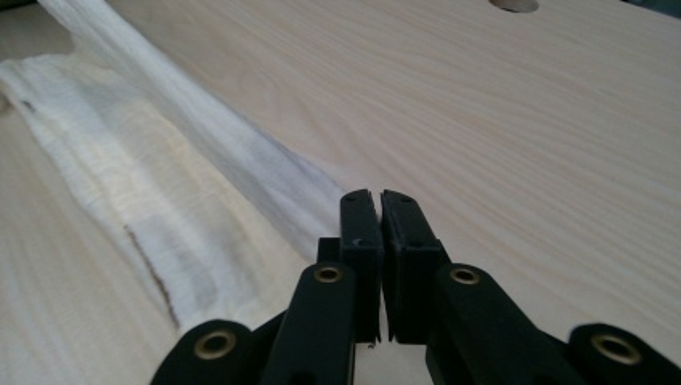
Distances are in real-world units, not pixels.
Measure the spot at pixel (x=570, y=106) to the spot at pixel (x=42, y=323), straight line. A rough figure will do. The estimated distance from the spot at pixel (x=42, y=323) to the spot at pixel (x=570, y=106) is 33 cm.
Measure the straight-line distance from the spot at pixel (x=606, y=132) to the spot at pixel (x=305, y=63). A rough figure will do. In the real scene, the spot at pixel (x=606, y=132) and the spot at pixel (x=305, y=63) are separated by 21 cm, point to point.
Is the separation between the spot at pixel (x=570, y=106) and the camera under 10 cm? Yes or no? No
